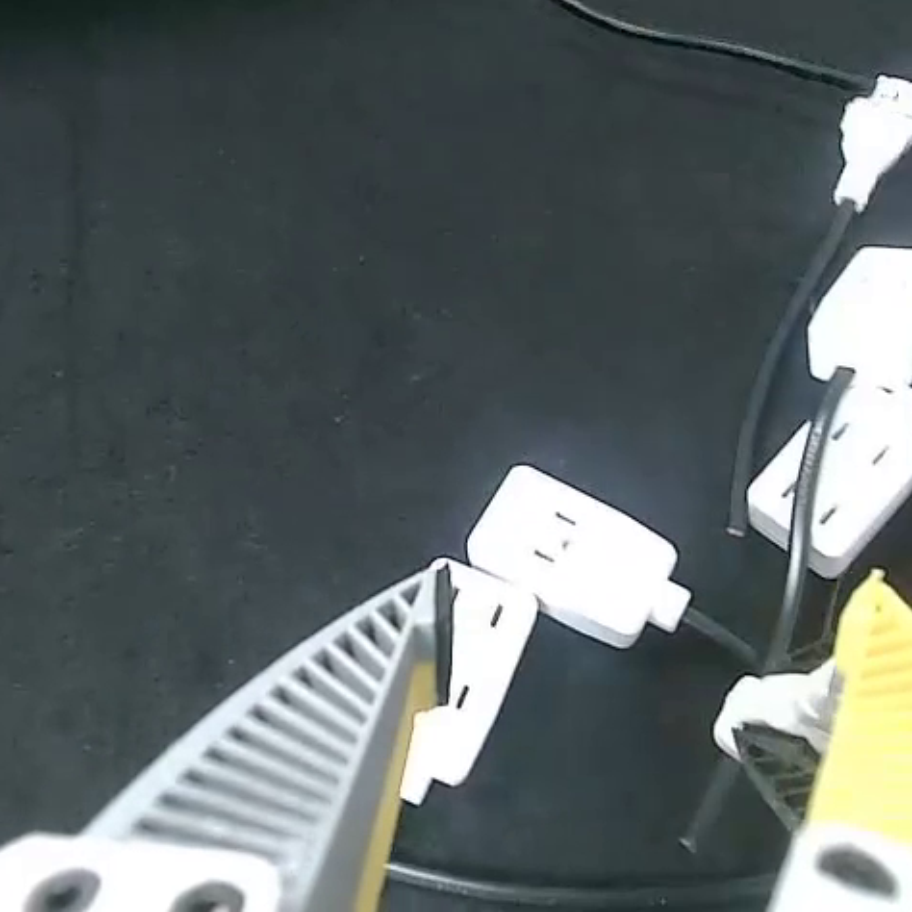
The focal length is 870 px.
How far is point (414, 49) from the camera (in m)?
0.320
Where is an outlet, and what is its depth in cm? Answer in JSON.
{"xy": [887, 431], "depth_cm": 23.3}
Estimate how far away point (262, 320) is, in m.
0.267
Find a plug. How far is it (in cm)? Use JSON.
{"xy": [597, 566], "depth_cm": 22.0}
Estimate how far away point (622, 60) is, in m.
0.318
